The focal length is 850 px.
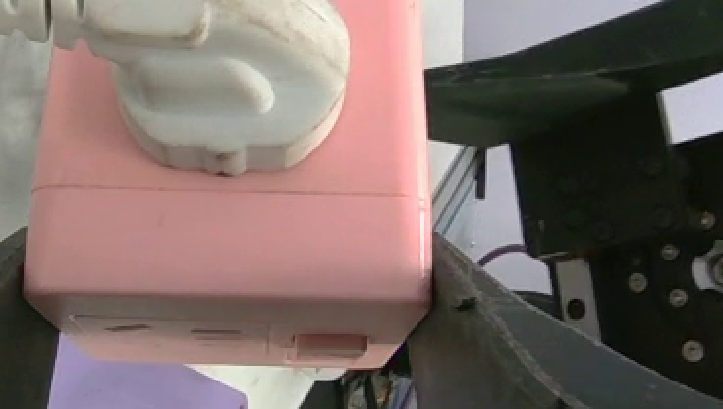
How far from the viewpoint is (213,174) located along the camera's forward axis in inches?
4.74

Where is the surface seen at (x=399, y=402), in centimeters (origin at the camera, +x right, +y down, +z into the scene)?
(2.7, 15.0, 66.8)

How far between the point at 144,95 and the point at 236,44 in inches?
0.60

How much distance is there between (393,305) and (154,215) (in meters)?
0.036

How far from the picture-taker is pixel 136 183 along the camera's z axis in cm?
11.9

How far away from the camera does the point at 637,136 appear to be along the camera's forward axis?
0.246 m

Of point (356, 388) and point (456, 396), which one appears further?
point (356, 388)

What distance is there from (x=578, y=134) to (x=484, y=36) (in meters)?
0.591

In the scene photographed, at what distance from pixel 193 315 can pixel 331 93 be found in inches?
1.52

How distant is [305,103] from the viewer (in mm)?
115

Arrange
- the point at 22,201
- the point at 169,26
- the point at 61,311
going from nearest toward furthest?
the point at 169,26 < the point at 61,311 < the point at 22,201

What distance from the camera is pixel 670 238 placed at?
0.244 m

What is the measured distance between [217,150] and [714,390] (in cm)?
17.0

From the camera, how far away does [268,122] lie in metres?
0.115

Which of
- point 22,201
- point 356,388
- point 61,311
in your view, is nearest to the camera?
point 61,311

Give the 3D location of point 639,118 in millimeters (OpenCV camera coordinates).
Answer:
(76, -24, 245)

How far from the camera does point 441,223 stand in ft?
2.569

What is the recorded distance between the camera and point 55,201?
11.7cm

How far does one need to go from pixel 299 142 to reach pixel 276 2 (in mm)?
21

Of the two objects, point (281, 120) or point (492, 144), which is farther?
point (492, 144)

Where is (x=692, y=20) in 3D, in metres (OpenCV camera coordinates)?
(0.083, -0.047, 0.222)

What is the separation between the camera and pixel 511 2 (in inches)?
31.70
